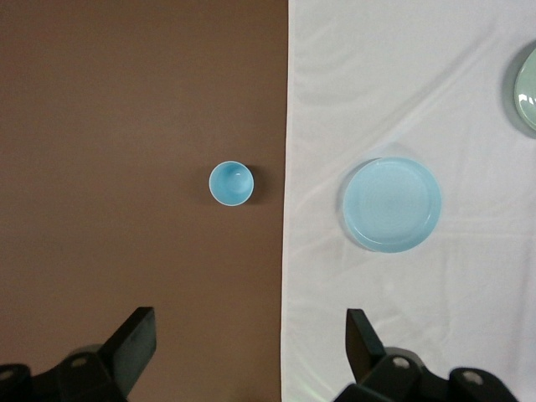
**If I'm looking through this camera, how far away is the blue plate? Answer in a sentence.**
The z-distance from the camera to the blue plate is 62.4 cm.

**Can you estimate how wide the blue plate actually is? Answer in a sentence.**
The blue plate has a width of 18.9 cm.

